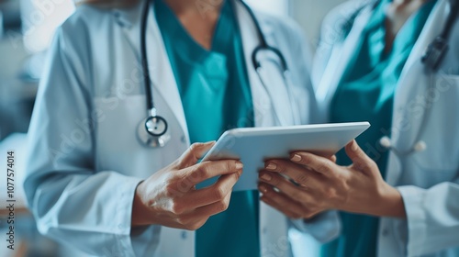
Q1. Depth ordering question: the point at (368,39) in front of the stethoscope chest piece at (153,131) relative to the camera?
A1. no

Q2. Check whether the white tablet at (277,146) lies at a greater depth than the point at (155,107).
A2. no

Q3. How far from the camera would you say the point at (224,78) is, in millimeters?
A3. 1110

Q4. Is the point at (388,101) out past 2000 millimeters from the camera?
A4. no

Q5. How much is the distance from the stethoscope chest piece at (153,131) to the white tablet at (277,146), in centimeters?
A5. 20.7

